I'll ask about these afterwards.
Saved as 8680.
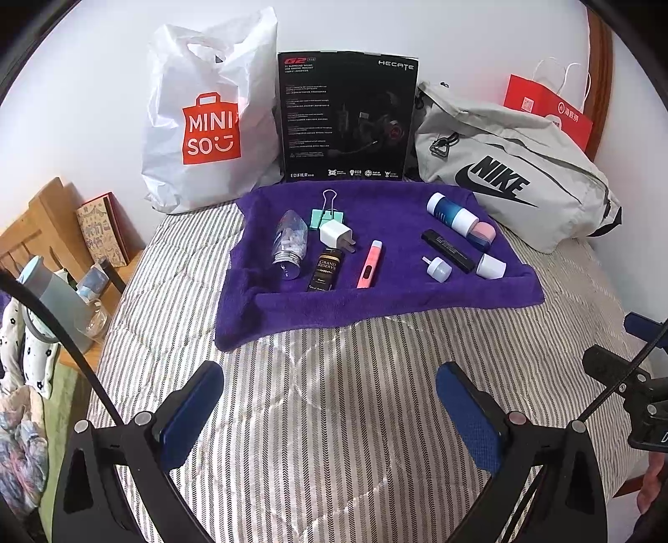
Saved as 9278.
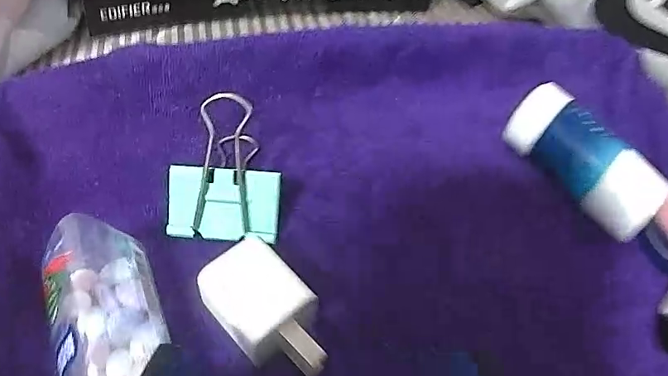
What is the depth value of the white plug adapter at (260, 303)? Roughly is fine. Roughly 151 millimeters from the viewpoint.
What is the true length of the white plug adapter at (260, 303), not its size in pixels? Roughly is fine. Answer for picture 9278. It's 48 millimeters long.
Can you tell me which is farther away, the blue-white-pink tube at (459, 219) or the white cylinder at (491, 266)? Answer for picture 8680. The blue-white-pink tube lies farther out.
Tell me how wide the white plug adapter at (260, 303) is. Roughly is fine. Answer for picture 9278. It measures about 29 millimeters.
